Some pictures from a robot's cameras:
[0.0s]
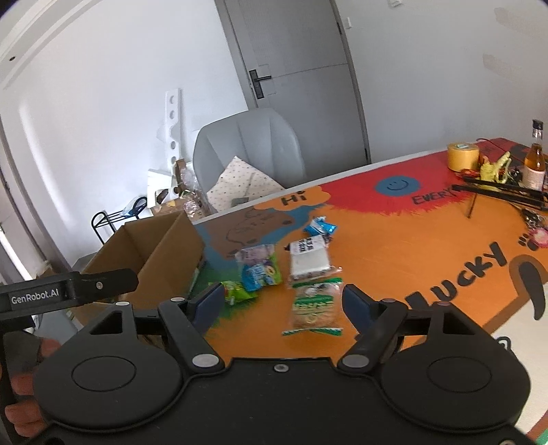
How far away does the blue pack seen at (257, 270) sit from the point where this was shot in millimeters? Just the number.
340
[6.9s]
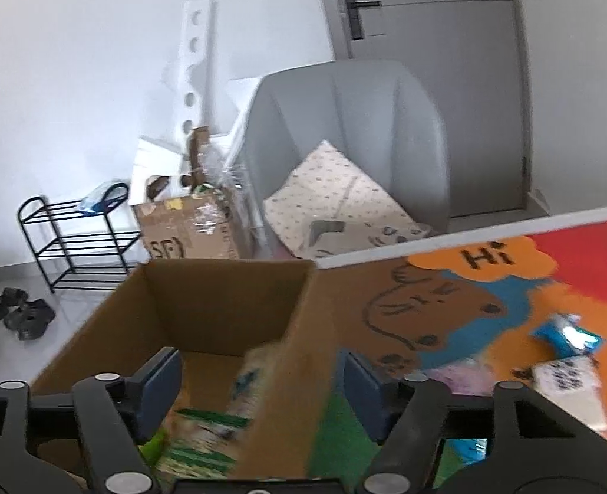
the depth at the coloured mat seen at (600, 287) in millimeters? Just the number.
379
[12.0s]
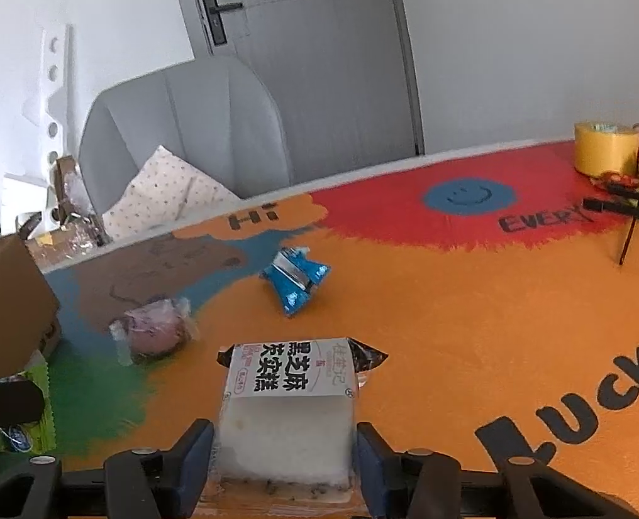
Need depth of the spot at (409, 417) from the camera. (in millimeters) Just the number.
231
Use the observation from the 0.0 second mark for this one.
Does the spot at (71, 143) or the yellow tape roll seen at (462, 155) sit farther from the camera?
spot at (71, 143)
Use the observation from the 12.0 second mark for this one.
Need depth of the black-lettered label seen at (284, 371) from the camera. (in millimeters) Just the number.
153
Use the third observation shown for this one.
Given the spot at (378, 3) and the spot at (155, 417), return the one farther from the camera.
spot at (378, 3)
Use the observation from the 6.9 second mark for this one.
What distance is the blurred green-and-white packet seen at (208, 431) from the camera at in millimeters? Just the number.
236
